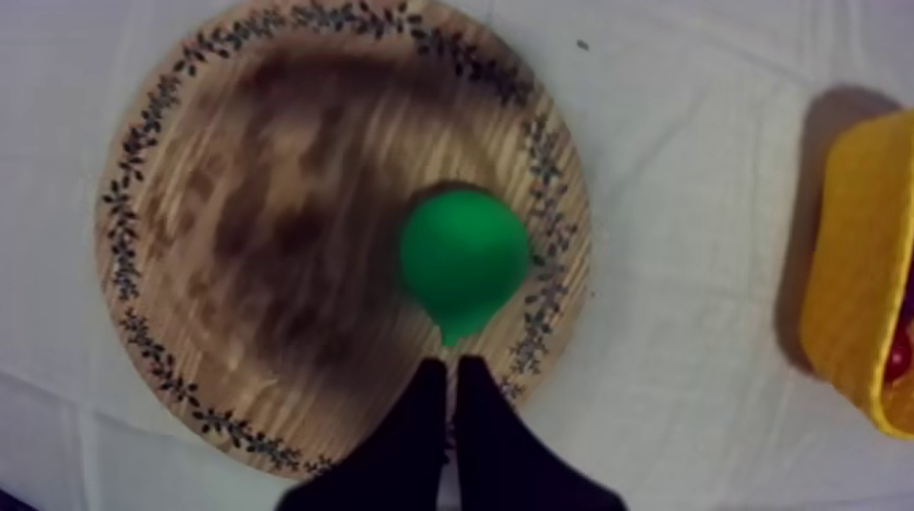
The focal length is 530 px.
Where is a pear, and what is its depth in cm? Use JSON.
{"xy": [463, 256], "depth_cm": 24.6}
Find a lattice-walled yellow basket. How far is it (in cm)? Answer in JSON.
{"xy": [850, 299], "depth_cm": 25.6}
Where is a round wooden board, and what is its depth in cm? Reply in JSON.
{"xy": [272, 204], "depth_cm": 28.8}
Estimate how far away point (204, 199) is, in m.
0.284
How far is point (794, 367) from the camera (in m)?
0.330
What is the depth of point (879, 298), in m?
0.225
